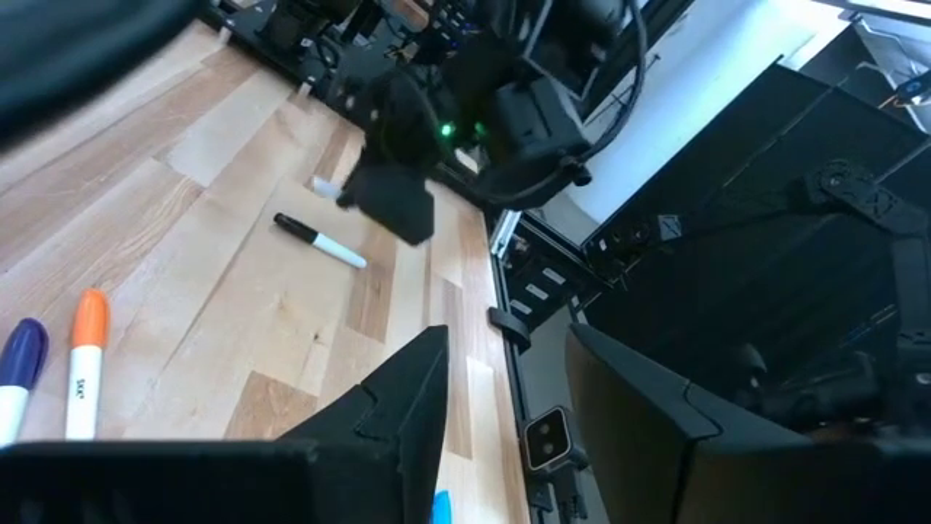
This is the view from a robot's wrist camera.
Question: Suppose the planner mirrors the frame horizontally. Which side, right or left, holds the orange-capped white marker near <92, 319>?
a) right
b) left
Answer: a) right

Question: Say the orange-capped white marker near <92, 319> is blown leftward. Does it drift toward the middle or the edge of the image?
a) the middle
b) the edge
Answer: b) the edge

